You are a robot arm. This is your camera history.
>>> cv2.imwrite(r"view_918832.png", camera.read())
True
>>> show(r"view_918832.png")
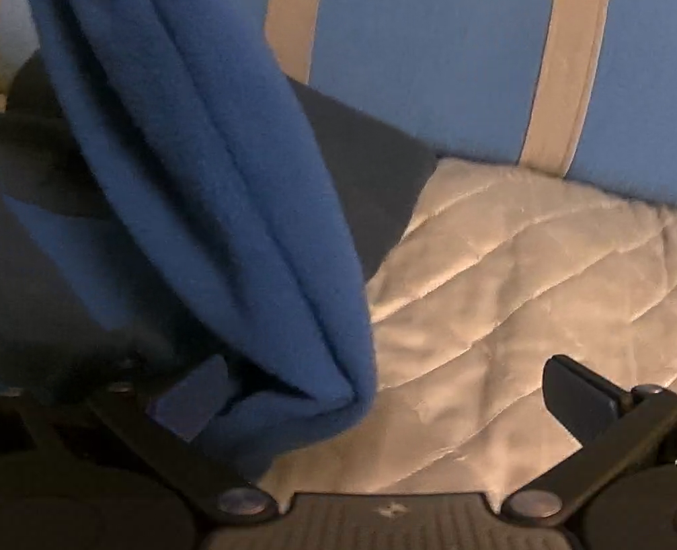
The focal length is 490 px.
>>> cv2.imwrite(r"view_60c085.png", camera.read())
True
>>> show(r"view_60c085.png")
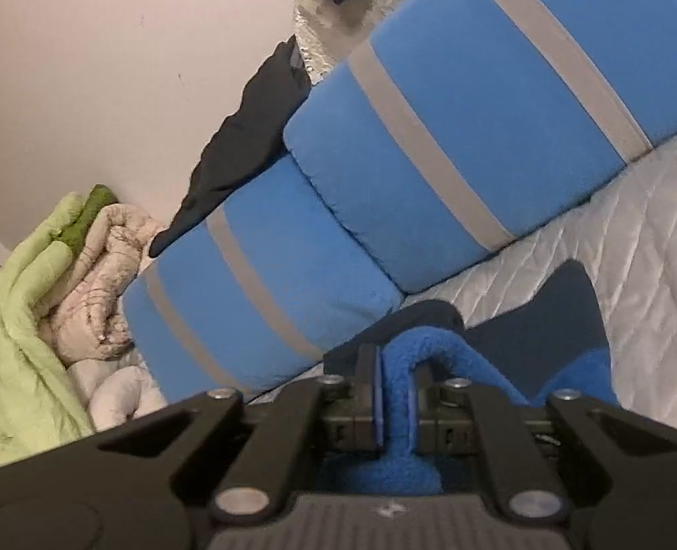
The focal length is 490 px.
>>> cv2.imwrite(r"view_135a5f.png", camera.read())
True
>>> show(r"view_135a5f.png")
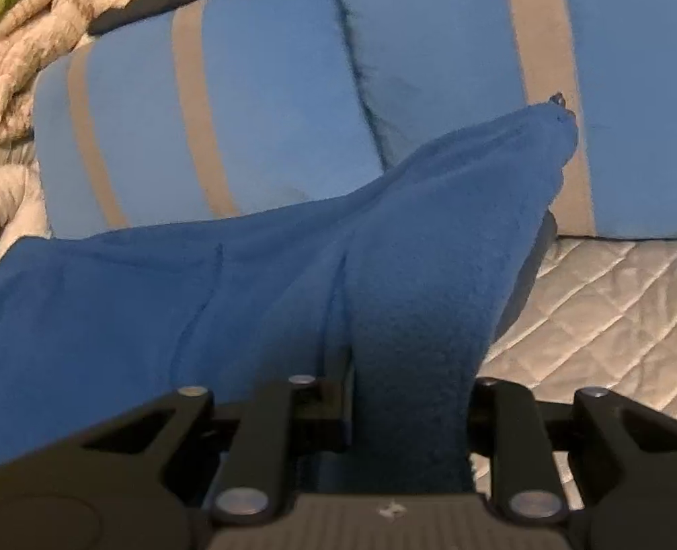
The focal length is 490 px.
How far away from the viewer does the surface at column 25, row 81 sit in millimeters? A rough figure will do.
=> 666 mm
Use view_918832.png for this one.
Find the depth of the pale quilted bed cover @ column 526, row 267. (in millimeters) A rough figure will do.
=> 275 mm
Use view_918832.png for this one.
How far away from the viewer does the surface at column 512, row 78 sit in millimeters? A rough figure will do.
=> 324 mm
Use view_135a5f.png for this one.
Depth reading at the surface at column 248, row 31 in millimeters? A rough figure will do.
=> 460 mm
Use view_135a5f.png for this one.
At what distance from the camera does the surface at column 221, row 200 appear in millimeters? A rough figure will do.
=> 554 mm
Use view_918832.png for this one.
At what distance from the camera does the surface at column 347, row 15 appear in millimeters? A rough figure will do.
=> 336 mm
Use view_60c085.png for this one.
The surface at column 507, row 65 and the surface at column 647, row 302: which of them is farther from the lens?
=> the surface at column 507, row 65
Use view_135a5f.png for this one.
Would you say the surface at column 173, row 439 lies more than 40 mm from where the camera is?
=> yep
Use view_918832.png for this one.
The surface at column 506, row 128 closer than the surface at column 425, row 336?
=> nope
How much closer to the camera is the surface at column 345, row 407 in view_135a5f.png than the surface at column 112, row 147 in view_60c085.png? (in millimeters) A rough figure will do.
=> 1052 mm
